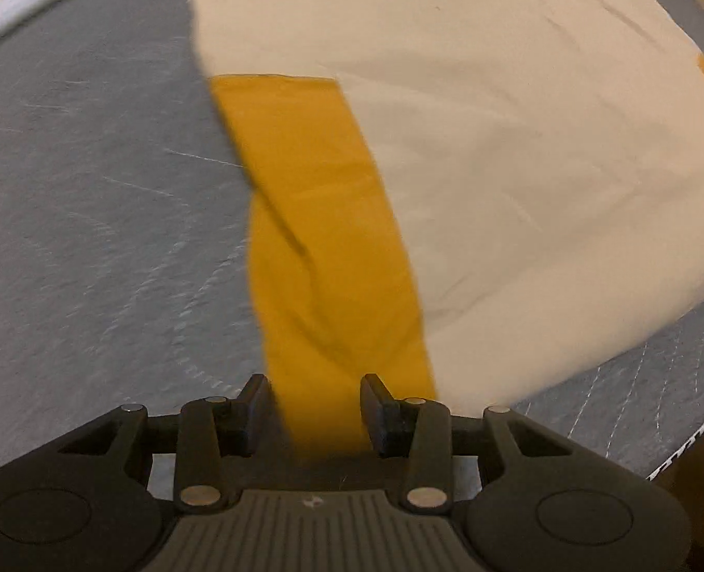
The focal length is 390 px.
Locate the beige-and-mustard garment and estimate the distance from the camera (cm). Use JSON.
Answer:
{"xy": [508, 151], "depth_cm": 20.0}

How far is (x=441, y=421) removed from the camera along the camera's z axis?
0.300ft

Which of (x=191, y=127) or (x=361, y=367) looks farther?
(x=191, y=127)

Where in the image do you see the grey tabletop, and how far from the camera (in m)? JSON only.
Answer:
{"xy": [67, 203], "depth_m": 0.216}

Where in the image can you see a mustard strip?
(321, 234)

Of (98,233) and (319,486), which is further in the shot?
(98,233)

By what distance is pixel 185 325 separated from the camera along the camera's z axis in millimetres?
194

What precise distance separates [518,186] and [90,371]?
0.273 metres

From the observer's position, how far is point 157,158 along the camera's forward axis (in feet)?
0.742

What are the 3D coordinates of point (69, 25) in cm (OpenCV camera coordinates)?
(-35.6, -34.5, 30.3)

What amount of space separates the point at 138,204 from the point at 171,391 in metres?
0.122

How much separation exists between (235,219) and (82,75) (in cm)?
26.1

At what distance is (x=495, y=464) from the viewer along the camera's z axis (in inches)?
2.88

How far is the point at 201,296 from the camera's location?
0.198m

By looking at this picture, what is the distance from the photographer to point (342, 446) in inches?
5.95

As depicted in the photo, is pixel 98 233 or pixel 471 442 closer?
pixel 471 442

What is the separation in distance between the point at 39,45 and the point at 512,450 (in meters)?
0.602

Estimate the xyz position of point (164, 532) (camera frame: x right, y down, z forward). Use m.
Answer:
(-0.029, 0.039, 0.046)

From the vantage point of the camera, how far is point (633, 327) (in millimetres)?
176

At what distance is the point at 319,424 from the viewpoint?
156mm
